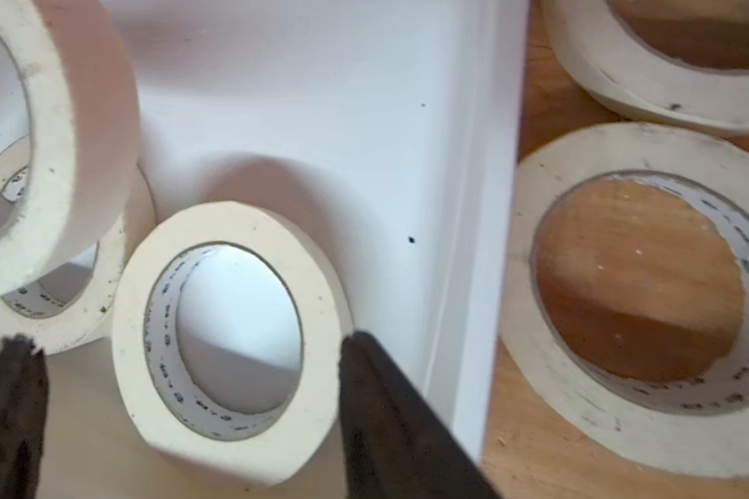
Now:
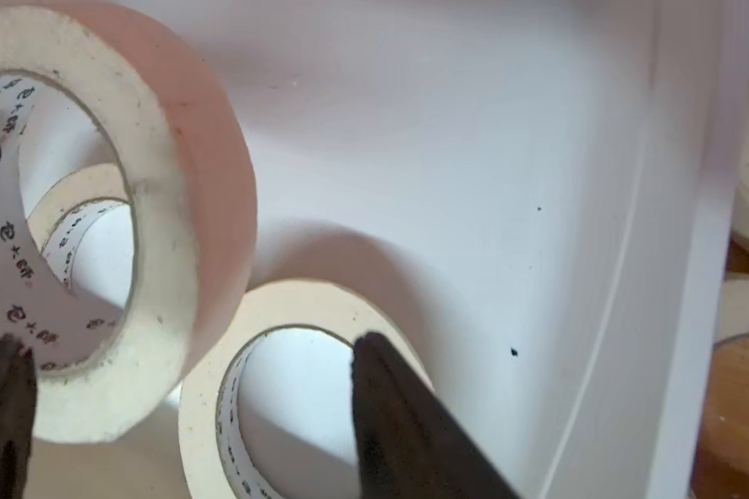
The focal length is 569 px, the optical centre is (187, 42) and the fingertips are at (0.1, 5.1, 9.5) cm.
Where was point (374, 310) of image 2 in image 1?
[285, 223]
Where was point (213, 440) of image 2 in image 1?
[142, 357]
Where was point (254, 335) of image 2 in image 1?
[177, 253]
